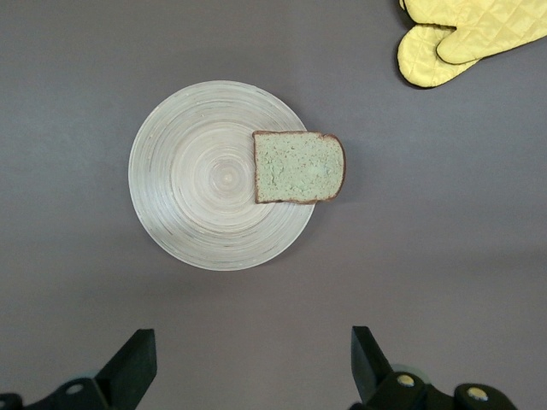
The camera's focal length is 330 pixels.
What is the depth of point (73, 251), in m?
0.58
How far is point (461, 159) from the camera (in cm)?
55.0
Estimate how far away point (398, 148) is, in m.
0.55
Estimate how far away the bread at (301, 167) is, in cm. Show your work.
Real size ≈ 13.8 cm
Edge pixels: (255, 167), (344, 167)
Size in pixels = 344 - 255 = 89 px
Distance = focal length · real size / size in pixels = 330 · 13.8 / 89 = 51.2 cm
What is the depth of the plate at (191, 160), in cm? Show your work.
Real size ≈ 30.1 cm
Edge pixels: (208, 82), (229, 270)
Size in pixels = √((229 - 208)² + (270 - 82)²) = 189 px
Distance = focal length · real size / size in pixels = 330 · 30.1 / 189 = 52.6 cm
